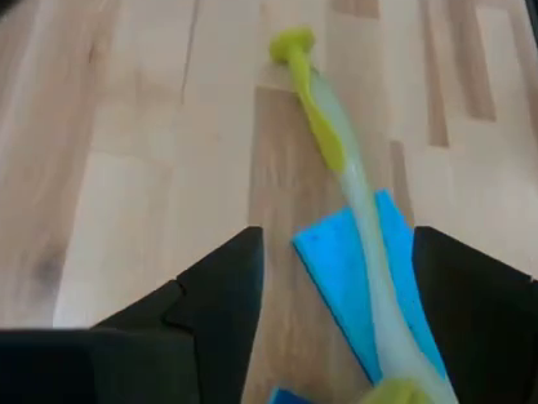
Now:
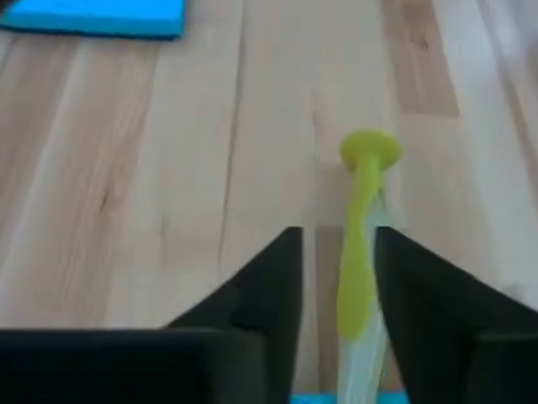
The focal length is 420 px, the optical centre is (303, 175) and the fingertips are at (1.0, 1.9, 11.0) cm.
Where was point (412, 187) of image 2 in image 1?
[335, 67]
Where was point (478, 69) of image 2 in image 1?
out of view
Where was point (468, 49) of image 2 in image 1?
out of view
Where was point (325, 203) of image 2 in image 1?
[266, 72]
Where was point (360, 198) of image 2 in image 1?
[298, 73]
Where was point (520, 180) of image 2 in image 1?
[419, 70]
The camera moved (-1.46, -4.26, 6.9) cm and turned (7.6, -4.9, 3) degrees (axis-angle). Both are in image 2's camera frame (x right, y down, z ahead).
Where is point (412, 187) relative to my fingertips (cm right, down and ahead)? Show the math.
Same point in image 1: (335, 67)
Lens distortion: small
With the camera's turn undone = (335, 67) rotated by (-7.6, 4.9, -3) degrees = (366, 122)
Shift in y = 122 - 187 = -65 px
Pixels from centre = 122 - 175 = -53 px
Depth = (focal length × move down - pixels from centre × move ahead) / shift = (420 × (-4.26) - (-53) × 6.9) / (-65) = (-1789.2 - (-365.7)) / (-65) = -1423.5 / (-65) = 21.9 cm
Right of the camera = (x - centre x) × depth / focal length = (412 - 303) × 21.9 / 420 = 5.7 cm
Down from the camera = (y - centre y) × depth / focal length = (187 - 175) × 21.9 / 420 = 0.6 cm
From the fingertips = (right, down, depth) - fingertips = (5.7, 0.6, 21.9) - (1.0, 1.9, 11.0) = (4.7, -1.3, 10.9) cm
Between the fingers? no
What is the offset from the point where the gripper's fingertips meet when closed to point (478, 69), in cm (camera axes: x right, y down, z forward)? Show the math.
Same point in image 1: out of view, so can't triangulate
Depth ≈ 27.0 cm
Right of the camera = (x - centre x) × depth / focal length = (478 - 303) × 27.0 / 420 = 11.2 cm
Down from the camera = (y - centre y) × depth / focal length = (69 - 175) × 27.0 / 420 = -6.8 cm
From the fingertips = (right, down, depth) - fingertips = (11.2, -6.8, 27.0) - (1.0, 1.9, 11.0) = (10.2, -8.7, 16.0) cm
Between the fingers? no
